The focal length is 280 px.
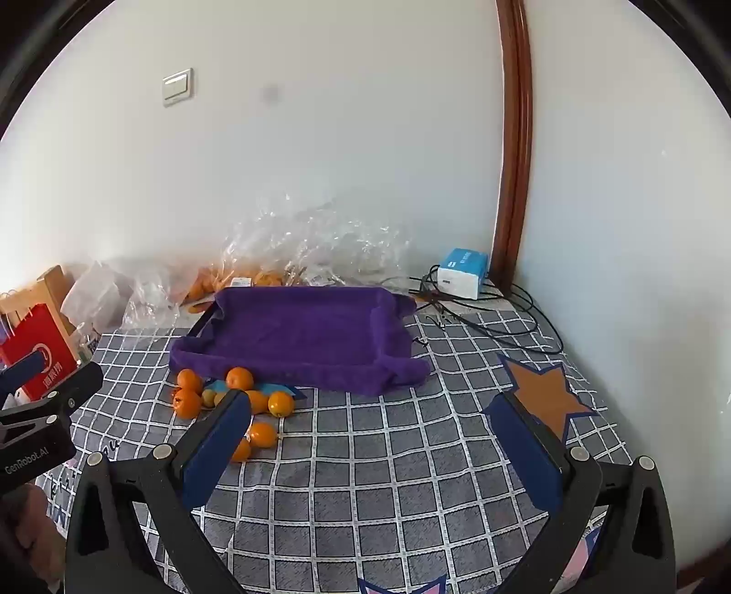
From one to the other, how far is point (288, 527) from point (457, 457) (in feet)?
0.63

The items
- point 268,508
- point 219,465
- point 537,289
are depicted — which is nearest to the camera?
point 219,465

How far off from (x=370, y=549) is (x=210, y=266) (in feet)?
2.16

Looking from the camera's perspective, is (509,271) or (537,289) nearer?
(537,289)

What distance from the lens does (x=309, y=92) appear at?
46.1 cm

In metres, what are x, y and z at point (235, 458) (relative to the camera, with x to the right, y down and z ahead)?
(-0.151, 0.164, 0.257)

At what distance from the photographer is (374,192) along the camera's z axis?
23.64 inches

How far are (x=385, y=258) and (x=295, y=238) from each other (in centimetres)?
20.4

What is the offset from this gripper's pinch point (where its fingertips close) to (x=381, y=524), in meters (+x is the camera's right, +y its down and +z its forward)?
(0.009, 0.170, 0.087)

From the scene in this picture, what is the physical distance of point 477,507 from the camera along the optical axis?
0.22 meters

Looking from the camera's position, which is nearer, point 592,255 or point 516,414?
point 516,414

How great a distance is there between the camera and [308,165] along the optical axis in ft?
1.81

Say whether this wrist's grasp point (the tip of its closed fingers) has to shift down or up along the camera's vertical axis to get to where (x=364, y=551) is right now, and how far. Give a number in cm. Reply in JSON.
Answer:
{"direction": "down", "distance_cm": 18.9}

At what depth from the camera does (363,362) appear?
407 mm

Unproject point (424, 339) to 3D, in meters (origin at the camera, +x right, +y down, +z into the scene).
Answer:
(0.085, 0.045, 0.444)

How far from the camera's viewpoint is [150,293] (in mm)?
477

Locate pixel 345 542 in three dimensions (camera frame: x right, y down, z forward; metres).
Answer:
(-0.024, 0.219, 0.201)

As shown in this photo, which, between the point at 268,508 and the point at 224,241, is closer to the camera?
the point at 268,508

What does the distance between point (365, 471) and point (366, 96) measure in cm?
67.3

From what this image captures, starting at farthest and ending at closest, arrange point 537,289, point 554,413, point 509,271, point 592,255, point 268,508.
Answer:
point 509,271
point 537,289
point 592,255
point 554,413
point 268,508

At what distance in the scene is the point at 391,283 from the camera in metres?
0.59

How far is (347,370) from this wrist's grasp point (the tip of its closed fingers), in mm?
229

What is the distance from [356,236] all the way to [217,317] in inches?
12.59

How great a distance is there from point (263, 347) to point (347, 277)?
0.751ft

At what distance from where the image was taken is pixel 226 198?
562mm

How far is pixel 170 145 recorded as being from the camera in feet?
1.51

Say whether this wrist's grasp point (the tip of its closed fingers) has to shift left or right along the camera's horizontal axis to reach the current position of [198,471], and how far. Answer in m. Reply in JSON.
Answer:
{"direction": "left", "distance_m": 0.049}
